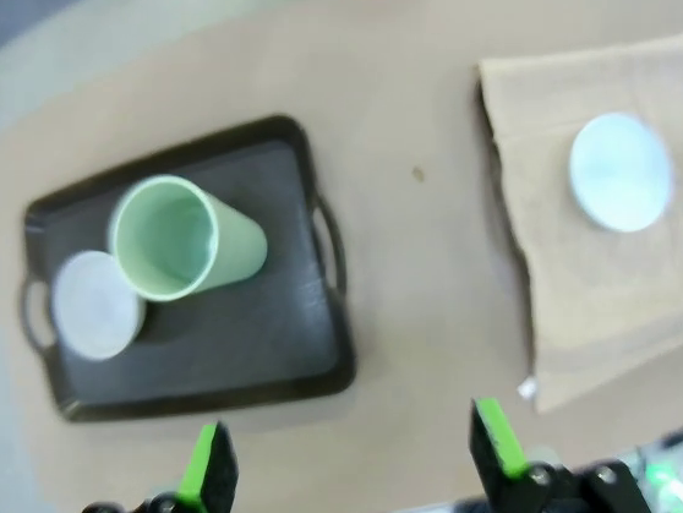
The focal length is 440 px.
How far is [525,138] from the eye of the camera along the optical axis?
0.432 m

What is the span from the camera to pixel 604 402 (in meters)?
0.439

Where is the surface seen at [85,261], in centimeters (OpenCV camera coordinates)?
(-28.3, 0.5, 43.5)

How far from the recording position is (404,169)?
1.470 ft

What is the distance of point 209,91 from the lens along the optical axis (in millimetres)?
451

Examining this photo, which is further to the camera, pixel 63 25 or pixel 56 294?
pixel 63 25

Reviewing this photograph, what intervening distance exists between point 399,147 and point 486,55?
155 mm

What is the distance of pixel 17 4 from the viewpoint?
4.345 ft

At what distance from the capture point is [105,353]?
416mm

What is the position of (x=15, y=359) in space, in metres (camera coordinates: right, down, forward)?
(-0.412, 0.131, 0.445)

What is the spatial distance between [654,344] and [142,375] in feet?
1.875

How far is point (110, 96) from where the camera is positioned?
17.78 inches

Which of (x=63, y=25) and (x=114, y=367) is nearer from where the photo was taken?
(x=114, y=367)

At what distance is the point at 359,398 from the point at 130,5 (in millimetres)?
1538

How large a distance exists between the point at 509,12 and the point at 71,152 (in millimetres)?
549

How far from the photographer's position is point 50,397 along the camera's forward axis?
17.40 inches

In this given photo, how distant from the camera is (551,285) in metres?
0.421

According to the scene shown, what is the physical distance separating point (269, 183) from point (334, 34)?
183 millimetres

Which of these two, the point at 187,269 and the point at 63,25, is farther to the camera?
the point at 63,25

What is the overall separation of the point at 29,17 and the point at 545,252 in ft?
6.469

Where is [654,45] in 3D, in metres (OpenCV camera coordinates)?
(0.389, -0.258, 0.406)
